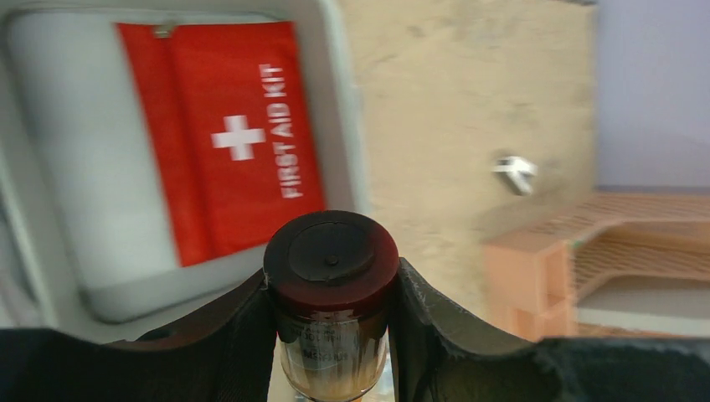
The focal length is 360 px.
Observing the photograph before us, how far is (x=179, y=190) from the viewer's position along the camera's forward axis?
0.283m

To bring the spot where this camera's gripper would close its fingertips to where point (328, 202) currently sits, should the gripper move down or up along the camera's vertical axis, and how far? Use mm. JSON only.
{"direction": "up", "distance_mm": 27}

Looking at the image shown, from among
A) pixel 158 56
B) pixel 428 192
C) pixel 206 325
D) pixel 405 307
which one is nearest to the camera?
pixel 206 325

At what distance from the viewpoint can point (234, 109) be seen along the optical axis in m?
0.293

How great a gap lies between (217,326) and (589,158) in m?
0.726

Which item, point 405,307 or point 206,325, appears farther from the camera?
point 405,307

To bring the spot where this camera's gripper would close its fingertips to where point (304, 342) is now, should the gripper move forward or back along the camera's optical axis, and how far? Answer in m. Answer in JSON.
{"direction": "back", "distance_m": 0.029}

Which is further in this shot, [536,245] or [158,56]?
[536,245]

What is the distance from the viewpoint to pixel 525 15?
20.56 inches

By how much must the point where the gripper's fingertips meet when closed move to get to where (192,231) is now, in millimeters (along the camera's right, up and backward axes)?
(-126, 3, -139)

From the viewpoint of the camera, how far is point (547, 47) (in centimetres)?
55.4

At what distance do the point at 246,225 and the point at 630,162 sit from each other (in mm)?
690

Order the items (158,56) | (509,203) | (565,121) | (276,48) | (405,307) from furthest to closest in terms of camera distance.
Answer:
1. (565,121)
2. (509,203)
3. (276,48)
4. (158,56)
5. (405,307)

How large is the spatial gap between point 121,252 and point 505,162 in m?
0.458

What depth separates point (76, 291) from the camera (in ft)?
0.834

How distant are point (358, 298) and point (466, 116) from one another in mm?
417

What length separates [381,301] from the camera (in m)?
0.115

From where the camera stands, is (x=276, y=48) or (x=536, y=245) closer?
(x=276, y=48)

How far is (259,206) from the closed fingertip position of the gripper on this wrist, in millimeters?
182

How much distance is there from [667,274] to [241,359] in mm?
620

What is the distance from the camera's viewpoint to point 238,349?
83mm

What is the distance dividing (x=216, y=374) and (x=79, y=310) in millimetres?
251

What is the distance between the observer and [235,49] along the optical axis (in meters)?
0.288

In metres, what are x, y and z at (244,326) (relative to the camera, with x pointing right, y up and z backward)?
(-0.029, -0.030, -0.088)

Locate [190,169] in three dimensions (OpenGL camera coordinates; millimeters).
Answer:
(-135, 28, -284)

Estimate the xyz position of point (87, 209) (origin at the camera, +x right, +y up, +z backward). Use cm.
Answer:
(-20.3, -0.4, -26.5)

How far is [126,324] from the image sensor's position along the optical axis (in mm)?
276
